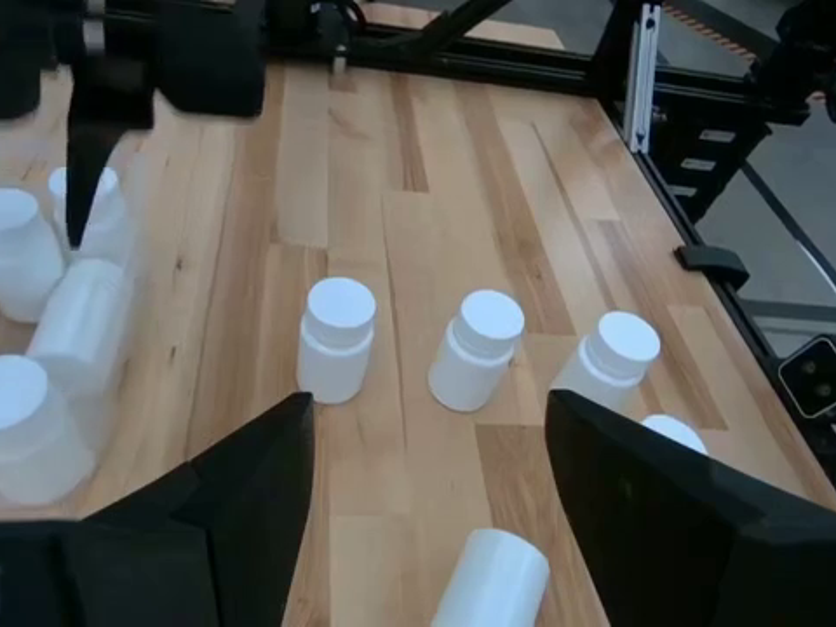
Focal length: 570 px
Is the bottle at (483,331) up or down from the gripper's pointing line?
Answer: down
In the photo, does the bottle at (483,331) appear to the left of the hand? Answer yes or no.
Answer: no
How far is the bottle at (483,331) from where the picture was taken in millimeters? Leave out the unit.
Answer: 296
